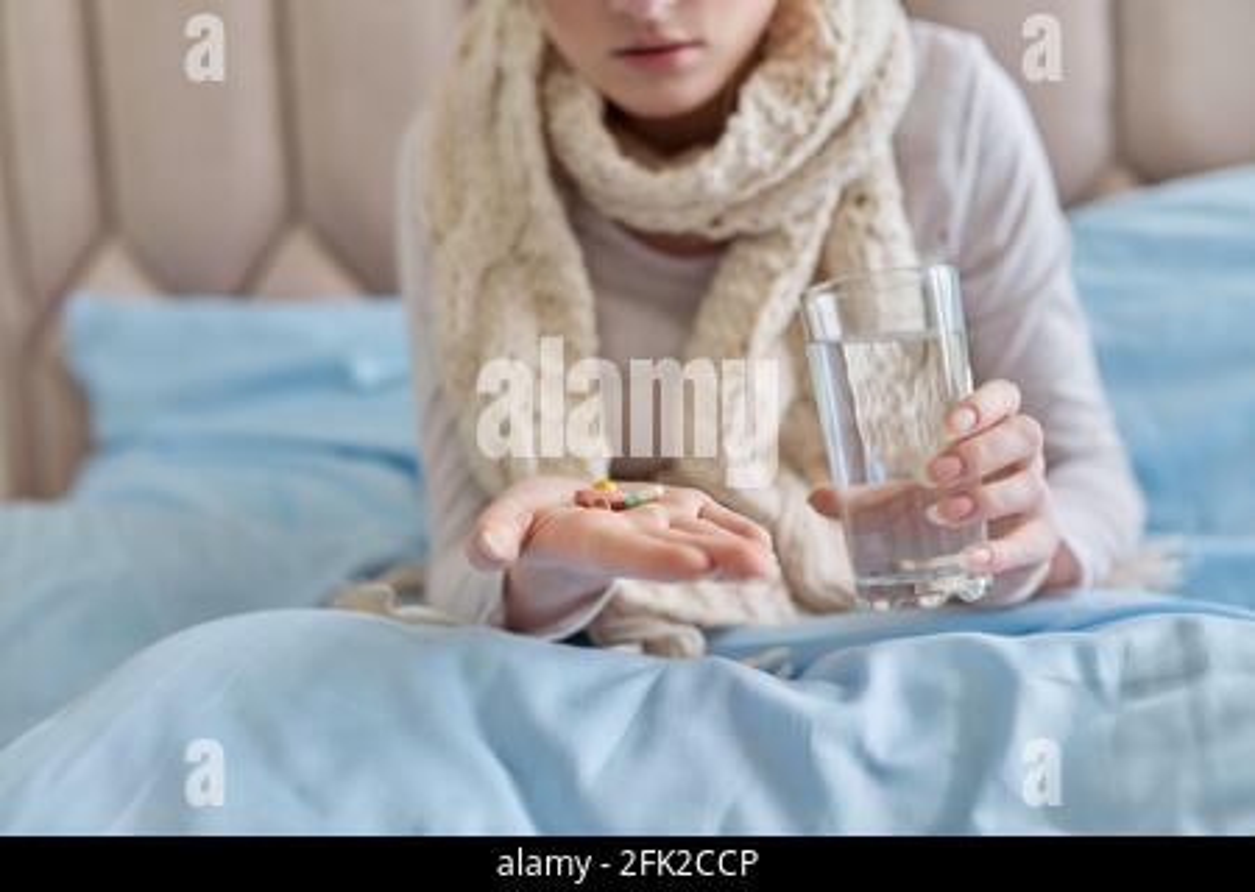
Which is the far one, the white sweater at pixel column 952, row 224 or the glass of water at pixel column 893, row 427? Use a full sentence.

Of the pair the white sweater at pixel column 952, row 224 and the glass of water at pixel column 893, row 427, the one farther out is the white sweater.

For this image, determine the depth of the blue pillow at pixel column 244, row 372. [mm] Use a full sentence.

The blue pillow at pixel column 244, row 372 appears at a camera distance of 2137 mm.

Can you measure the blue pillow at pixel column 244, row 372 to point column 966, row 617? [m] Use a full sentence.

The real-world distance between the blue pillow at pixel column 244, row 372 and point column 966, row 617 is approximately 0.911 m.

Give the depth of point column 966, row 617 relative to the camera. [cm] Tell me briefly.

Point column 966, row 617 is at a depth of 138.8 cm.

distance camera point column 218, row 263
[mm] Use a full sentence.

Point column 218, row 263 appears at a camera distance of 2295 mm.

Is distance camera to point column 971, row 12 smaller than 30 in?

no

